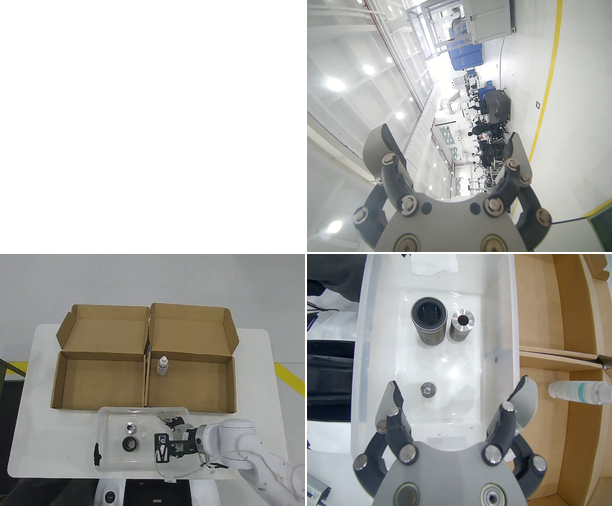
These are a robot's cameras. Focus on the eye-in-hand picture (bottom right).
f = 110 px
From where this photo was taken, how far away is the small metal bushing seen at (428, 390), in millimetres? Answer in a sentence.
The small metal bushing seen at (428, 390) appears at a camera distance of 173 millimetres.
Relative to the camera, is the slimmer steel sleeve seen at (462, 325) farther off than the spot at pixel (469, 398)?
No.
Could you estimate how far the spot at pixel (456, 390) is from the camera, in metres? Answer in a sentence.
The spot at pixel (456, 390) appears at a camera distance of 0.230 metres.
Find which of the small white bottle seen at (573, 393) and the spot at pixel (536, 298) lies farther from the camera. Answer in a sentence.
Ranking the small white bottle seen at (573, 393) and the spot at pixel (536, 298) by depth, the farther comes out as the spot at pixel (536, 298).
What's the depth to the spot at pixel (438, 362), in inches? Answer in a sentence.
Relative to the camera, the spot at pixel (438, 362) sits at a depth of 8.9 inches.
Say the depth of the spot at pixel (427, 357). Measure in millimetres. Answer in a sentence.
The range from the camera to the spot at pixel (427, 357) is 225 millimetres.
